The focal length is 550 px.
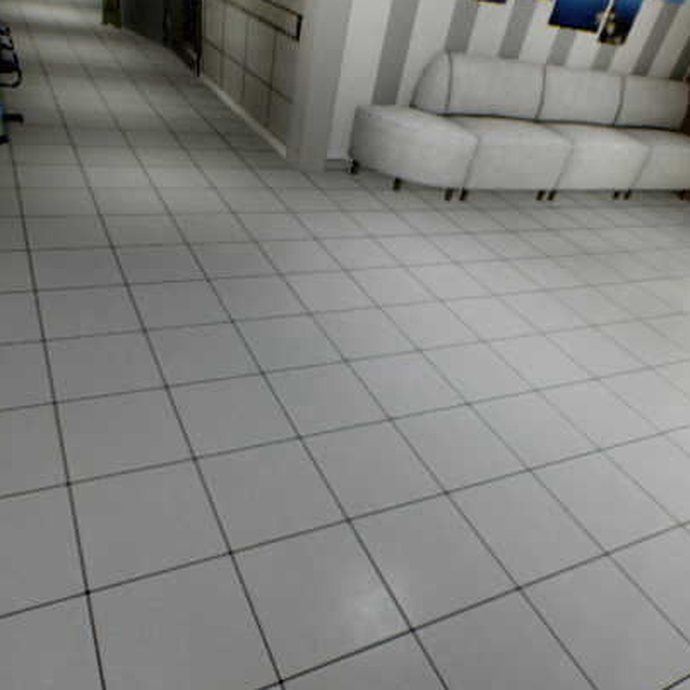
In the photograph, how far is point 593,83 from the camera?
6576mm

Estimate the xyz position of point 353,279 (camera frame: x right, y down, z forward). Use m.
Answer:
(0.05, -0.43, 3.94)

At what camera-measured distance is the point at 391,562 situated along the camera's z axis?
2.04 m

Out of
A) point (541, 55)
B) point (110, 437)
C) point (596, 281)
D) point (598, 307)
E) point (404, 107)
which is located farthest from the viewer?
point (541, 55)

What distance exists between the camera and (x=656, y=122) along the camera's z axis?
7233mm

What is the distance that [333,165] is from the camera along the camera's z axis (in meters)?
5.80

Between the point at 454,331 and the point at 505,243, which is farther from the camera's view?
the point at 505,243

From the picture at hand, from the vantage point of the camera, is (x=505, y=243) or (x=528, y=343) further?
(x=505, y=243)

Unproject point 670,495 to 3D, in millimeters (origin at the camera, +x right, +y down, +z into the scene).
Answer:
(1581, 752, 2694)

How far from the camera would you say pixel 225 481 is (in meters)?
2.21

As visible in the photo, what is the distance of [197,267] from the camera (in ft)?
12.0

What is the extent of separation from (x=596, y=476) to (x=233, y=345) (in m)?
1.99

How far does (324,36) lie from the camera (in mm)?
5087

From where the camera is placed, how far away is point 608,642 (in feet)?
6.36

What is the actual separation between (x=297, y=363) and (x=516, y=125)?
4140 mm

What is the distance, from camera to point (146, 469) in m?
2.17

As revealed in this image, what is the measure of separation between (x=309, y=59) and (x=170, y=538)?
179 inches

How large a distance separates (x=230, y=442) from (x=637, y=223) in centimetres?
557

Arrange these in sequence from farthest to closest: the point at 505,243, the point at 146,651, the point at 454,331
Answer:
the point at 505,243, the point at 454,331, the point at 146,651

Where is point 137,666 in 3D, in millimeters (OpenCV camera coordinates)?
(-638, 991, 1529)

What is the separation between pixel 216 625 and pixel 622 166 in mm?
6508

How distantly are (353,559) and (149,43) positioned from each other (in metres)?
9.80

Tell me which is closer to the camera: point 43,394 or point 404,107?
point 43,394
